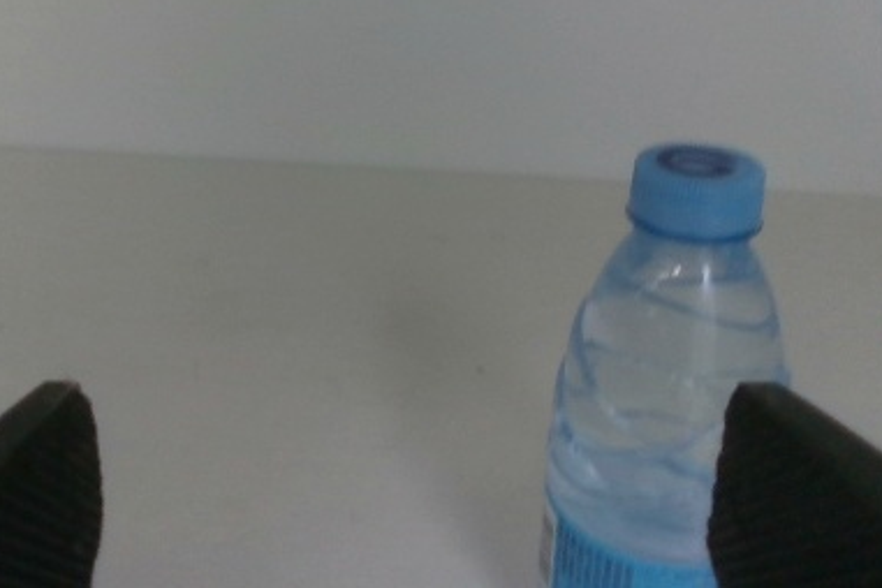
Lateral shift needed to align the end effector with the bottle?
a) left: 6.9 centimetres
b) right: 6.9 centimetres
=> b)
if the hand moves 5.1 centimetres straight ahead, does it still fall short of the bottle
a) Yes
b) No
=> a)
